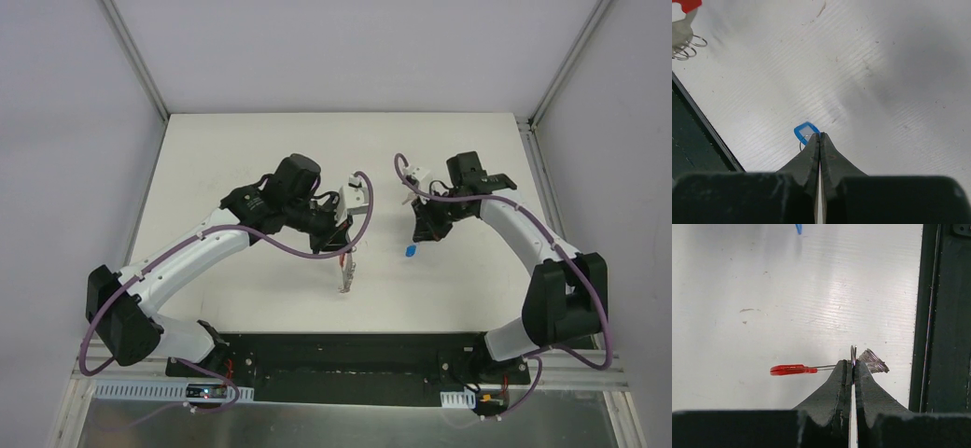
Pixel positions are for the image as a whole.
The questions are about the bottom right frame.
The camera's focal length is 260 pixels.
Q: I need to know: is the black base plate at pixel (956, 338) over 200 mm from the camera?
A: yes
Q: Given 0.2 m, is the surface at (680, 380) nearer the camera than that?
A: no
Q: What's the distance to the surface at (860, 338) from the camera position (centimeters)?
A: Measured from the camera, the surface at (860, 338) is 35.0 cm away.
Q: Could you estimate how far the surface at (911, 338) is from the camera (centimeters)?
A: The camera sees the surface at (911, 338) at a depth of 35.1 cm.
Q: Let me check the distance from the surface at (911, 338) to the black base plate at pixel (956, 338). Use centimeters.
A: distance from the surface at (911, 338) to the black base plate at pixel (956, 338) is roughly 7.1 cm
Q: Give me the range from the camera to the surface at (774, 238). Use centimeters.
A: The surface at (774, 238) lies at roughly 35.6 cm from the camera.
